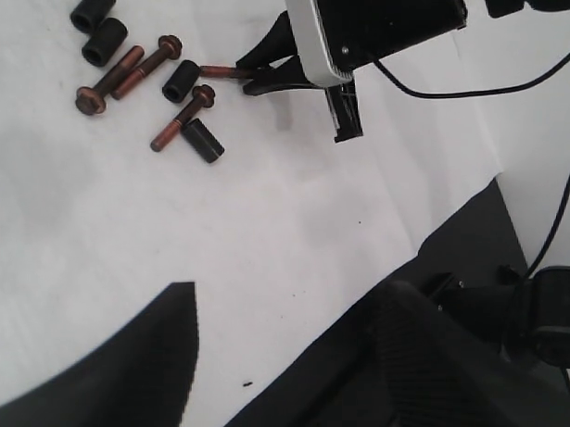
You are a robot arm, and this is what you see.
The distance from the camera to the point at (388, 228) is twenty-one inches.
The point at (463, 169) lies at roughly twenty-eight inches from the camera.
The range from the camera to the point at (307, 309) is sixteen inches.
